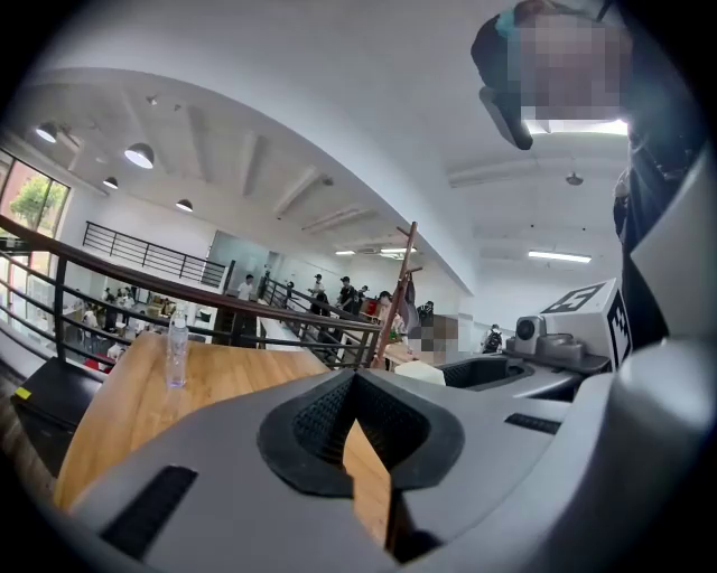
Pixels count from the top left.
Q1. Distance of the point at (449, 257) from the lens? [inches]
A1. Approx. 94.4 inches.

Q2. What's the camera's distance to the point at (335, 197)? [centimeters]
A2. Approx. 384.8 centimeters.

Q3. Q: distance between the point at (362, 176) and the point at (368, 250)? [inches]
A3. Approx. 163.3 inches.

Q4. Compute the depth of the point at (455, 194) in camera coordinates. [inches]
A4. Approx. 94.0 inches.

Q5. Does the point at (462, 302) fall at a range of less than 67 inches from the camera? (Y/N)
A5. N.

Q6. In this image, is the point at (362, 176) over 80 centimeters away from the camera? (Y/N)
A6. Y.

